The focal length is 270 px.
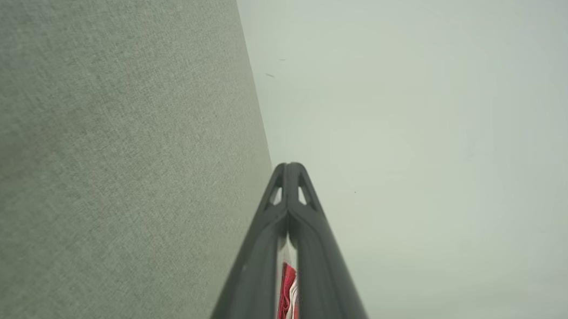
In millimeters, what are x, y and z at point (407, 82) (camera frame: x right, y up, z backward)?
(254, 159, -525)

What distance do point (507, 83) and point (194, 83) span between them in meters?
0.565

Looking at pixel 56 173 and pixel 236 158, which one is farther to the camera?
pixel 236 158

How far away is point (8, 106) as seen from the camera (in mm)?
108

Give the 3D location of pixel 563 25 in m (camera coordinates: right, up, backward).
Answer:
(0.480, 0.231, -0.410)

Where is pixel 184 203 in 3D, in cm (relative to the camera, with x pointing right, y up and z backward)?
(-8.8, -3.9, -23.1)

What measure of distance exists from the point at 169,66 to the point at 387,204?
0.602 meters

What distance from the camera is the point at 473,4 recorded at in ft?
1.417

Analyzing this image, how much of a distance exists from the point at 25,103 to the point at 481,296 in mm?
1064

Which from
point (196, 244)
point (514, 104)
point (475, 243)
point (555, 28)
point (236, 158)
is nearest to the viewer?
point (196, 244)

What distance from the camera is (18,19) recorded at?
0.110m

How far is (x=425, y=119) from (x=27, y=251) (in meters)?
0.612

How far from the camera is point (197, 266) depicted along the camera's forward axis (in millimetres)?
246

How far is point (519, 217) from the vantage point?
24.03 inches

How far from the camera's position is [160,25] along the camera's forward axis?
20.7 cm

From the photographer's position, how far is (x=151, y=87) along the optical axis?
194 mm

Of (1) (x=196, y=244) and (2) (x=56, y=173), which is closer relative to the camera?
(2) (x=56, y=173)

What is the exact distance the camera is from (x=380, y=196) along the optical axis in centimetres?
65.1

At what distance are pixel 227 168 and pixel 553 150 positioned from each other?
2.208ft

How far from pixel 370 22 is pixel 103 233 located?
0.537m

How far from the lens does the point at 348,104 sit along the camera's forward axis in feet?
1.879

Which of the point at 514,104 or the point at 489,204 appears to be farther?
the point at 489,204

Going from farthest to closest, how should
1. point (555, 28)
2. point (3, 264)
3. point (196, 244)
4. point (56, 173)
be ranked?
1. point (555, 28)
2. point (196, 244)
3. point (56, 173)
4. point (3, 264)
